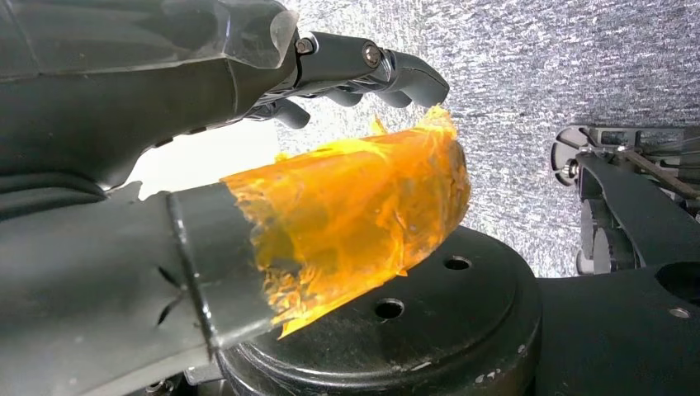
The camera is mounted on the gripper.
* **which farther the surface at (263,374) or the surface at (643,214):** surface at (643,214)
* **the surface at (558,374) z-depth (inches):** 4.9
* **estimated depth of the surface at (560,40) (inches):** 18.7
* **the surface at (603,342) vs the surface at (587,115) farther:** surface at (587,115)
* **the surface at (505,360) z distance from camera (inches):** 3.6
